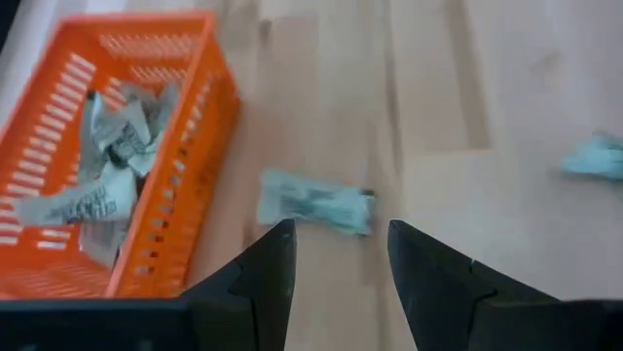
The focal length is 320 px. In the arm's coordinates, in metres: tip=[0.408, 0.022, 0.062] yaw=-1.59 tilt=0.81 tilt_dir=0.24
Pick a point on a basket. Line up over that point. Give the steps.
Basket: pixel (148, 50)
Where the gripper would land: (362, 258)
Error right in the picture ≈ -0.112 m
Error up in the picture ≈ 0.119 m
Picture right, in the arm's axes = (cos(yaw), sin(yaw)) = (cos(-1.59), sin(-1.59)) = (-0.019, -1.000)
Picture up, in the arm's axes = (-sin(yaw), cos(yaw)) = (1.000, -0.019)
Move = error right · picture right + error up · picture up = -0.112 · (-0.019, -1.000) + 0.119 · (1.000, -0.019) = (0.121, 0.110) m
Target = tip + move = (0.408, 0.022) + (0.121, 0.110) = (0.529, 0.132) m
Distance to move = √(0.121² + 0.110²) = 0.164 m
Lined up before the move (within 0.02 m)? 0.164 ≥ 0.02, so no
